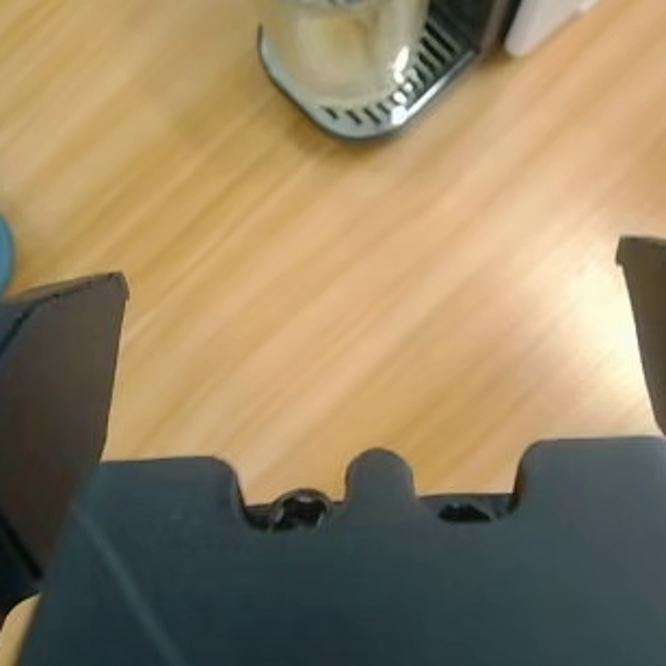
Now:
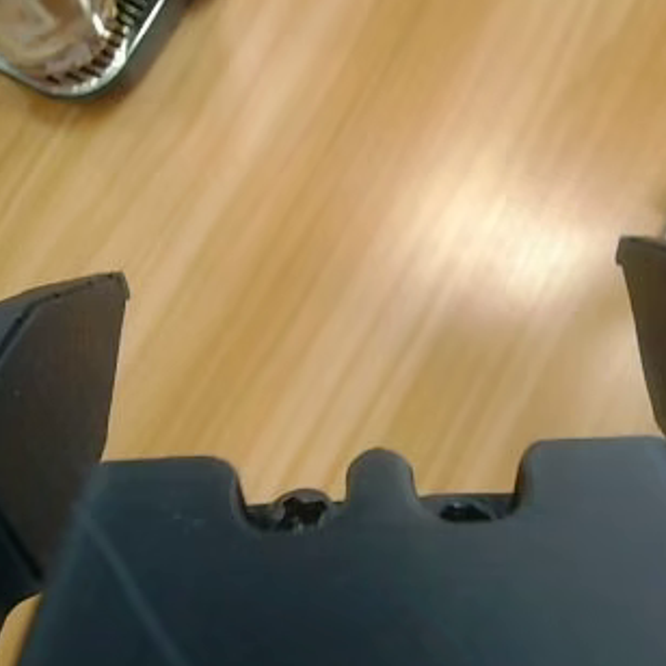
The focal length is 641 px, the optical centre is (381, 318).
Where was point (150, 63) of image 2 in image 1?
[426, 115]
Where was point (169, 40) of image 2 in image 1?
[452, 94]
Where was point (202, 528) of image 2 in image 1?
on the gripper
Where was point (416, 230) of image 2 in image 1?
hidden
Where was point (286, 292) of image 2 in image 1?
[495, 401]
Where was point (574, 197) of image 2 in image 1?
out of view
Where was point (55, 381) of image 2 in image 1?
on the gripper
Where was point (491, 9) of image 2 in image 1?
out of view
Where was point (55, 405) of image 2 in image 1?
on the gripper
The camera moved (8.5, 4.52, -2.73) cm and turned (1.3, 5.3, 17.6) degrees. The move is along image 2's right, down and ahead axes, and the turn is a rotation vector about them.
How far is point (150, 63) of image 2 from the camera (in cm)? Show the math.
Match in image 1: (426, 115)
Lens distortion: small
Without the rotation = (426, 115) rotated by (-1.3, -5.3, -17.6) degrees = (306, 135)
Shift in x = 306 − 150 = 156 px
Pixels from centre = 306 − 381 = -75 px
Depth = (focal length × move right − pixels from centre × move ahead) ÷ shift = (641 × 8.5 − (-75) × (-2.73)) ÷ 156 = (5448.5 − 204.75) ÷ 156 = 5243.75 ÷ 156 = 33.6 cm
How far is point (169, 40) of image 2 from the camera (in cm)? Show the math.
Match in image 1: (452, 94)
Lens distortion: small
Without the rotation = (452, 94) rotated by (-1.3, -5.3, -17.6) degrees = (325, 108)
Shift in x = 325 − 169 = 156 px
Pixels from centre = 325 − 381 = -56 px
Depth = (focal length × move right − pixels from centre × move ahead) ÷ shift = (641 × 8.5 − (-56) × (-2.73)) ÷ 156 = (5448.5 − 152.88) ÷ 156 = 5295.62 ÷ 156 = 33.9 cm
